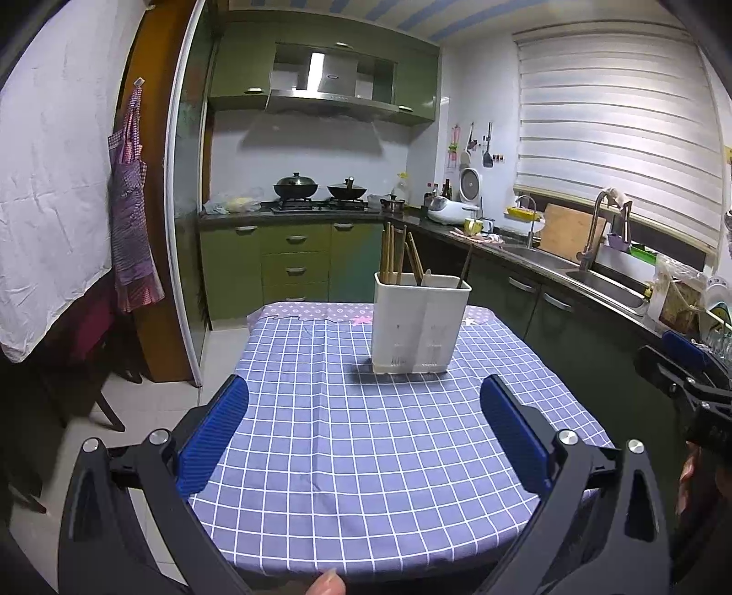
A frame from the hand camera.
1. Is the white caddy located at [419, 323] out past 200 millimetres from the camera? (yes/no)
yes
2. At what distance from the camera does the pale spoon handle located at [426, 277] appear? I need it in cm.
45 centimetres
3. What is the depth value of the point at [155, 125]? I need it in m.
0.78 metres
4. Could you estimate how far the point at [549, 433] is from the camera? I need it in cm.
7 centimetres
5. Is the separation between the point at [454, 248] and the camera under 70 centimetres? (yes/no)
no
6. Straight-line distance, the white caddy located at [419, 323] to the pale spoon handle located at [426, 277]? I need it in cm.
8 centimetres
